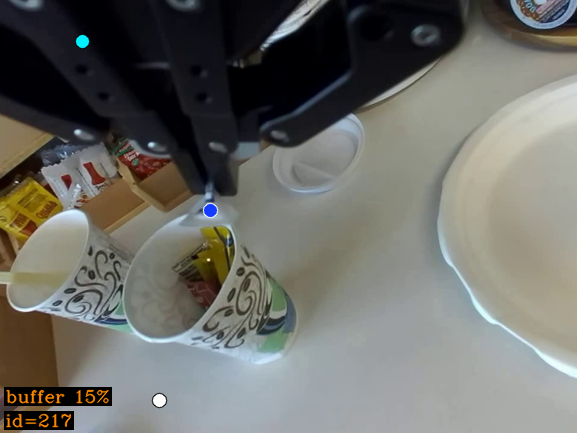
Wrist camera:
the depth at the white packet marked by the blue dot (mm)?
161 mm

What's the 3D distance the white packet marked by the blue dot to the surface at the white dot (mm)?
274 mm

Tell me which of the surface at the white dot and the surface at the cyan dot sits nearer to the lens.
the surface at the cyan dot

